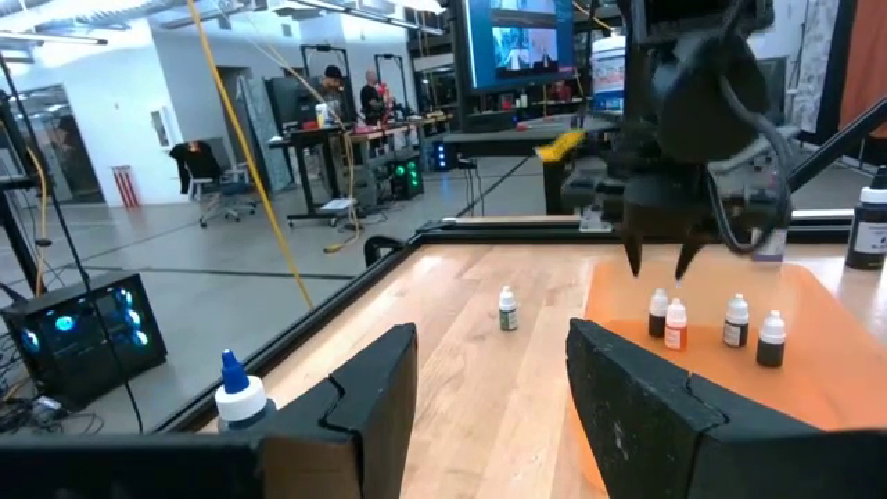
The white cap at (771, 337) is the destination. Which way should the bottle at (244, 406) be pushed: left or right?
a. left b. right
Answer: b
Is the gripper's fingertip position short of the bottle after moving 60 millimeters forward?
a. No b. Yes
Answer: b
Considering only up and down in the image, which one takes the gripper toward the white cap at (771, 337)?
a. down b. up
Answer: a
